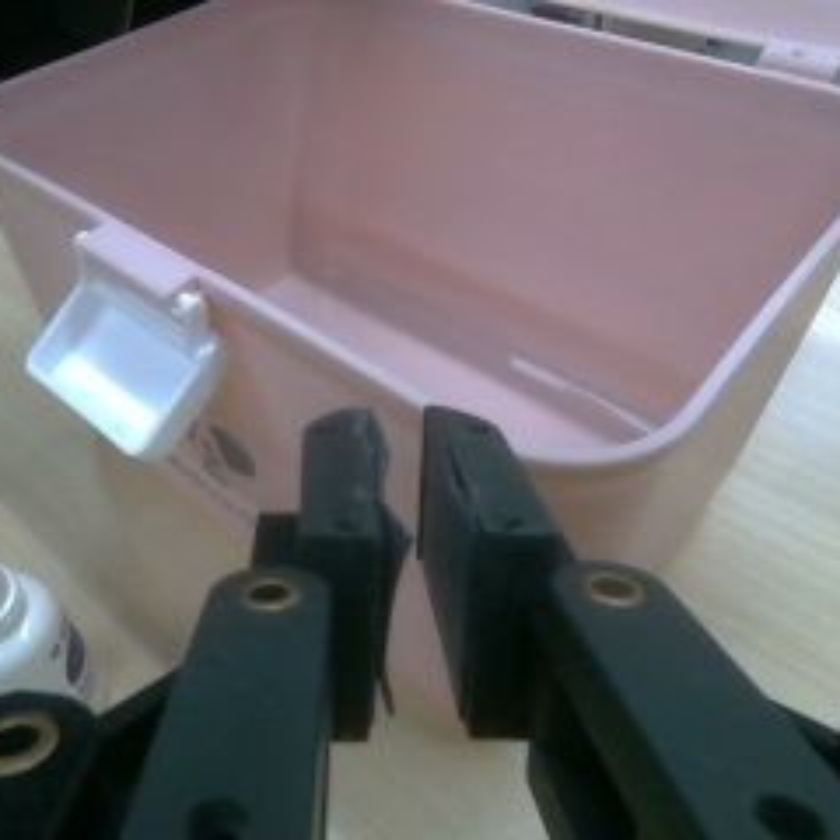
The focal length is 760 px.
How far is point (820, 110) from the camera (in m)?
0.198
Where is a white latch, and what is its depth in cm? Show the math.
Pixel: (127, 358)
Edge pixels: (82, 411), (183, 259)
Size in pixels = √((183 − 82)² + (411 − 259)²) = 182 px
Actual size ≈ 4.2 cm
Depth = focal length × actual size ÷ size in pixels = 760 × 4.2 ÷ 182 = 17.5 cm
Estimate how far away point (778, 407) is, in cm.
28.2
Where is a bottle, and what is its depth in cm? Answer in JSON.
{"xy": [12, 645], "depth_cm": 18.1}
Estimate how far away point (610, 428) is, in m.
0.286
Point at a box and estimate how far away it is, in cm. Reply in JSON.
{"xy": [393, 204], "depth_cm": 32.8}
